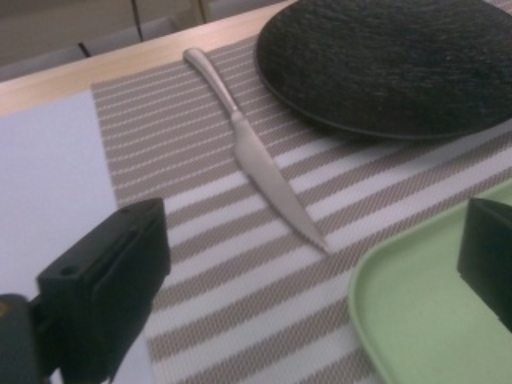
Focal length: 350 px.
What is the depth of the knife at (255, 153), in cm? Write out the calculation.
Physical size ≈ 2.0 cm
Endpoints: (239, 164), (265, 147)
Apparent size = sqrt((265 - 239)^2 + (164 - 147)^2) = 31 px
Distance from the camera = focal length * physical size / apparent size = 350 * 2.0 / 31 = 22.6 cm
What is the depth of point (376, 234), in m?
0.190
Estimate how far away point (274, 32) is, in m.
0.288
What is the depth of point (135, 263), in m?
0.075
